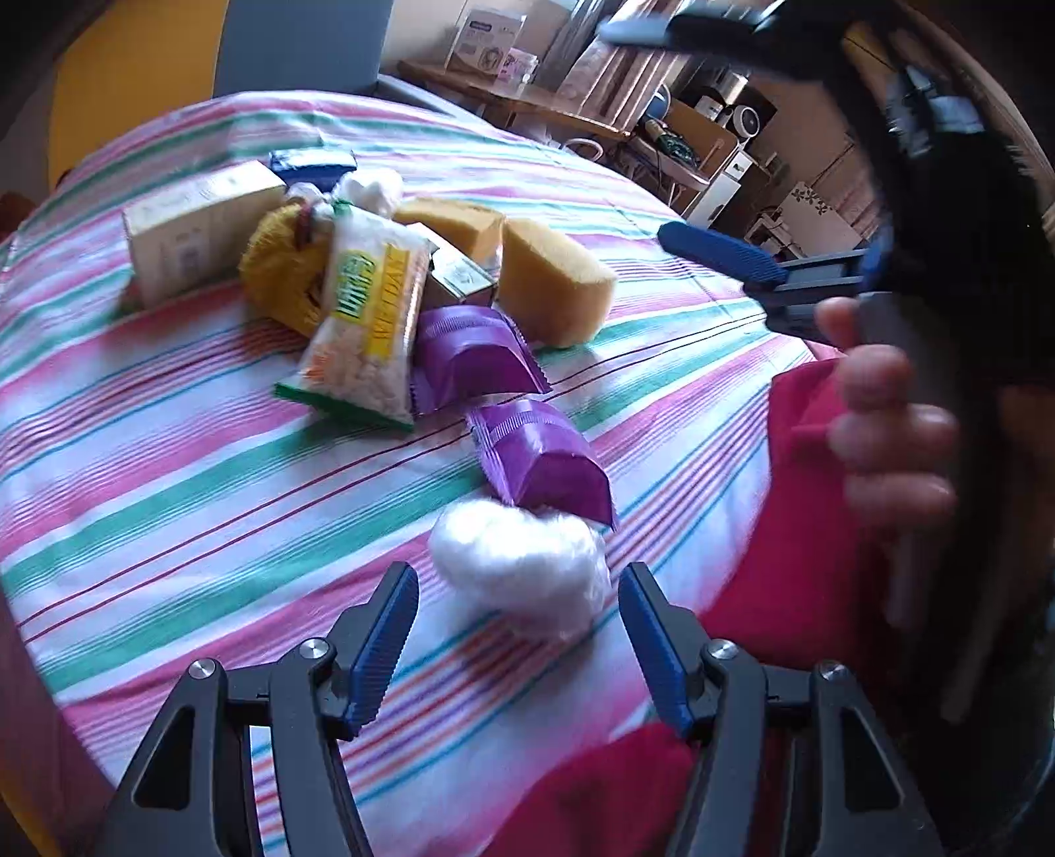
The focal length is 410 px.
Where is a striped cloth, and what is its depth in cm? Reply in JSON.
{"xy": [181, 513], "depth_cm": 12.1}
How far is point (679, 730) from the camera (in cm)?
6.3
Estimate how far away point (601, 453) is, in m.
0.218
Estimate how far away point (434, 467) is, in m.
0.177
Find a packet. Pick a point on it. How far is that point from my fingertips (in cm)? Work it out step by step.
Where the fingertips would meet: pixel (518, 564), depth ≈ 13.1 cm
Packet: pixel (470, 352), depth ≈ 16.4 cm
Forward = object depth - fingertip depth = 16.4 - 13.1 = 3.3 cm
Right of the fingertips ≈ -2.0 cm
Down from the fingertips ≈ -7.9 cm
Distance = √(forward² + right² + down²) = √(3.3² + (-2.0)² + (-7.9)²) = 8.8 cm
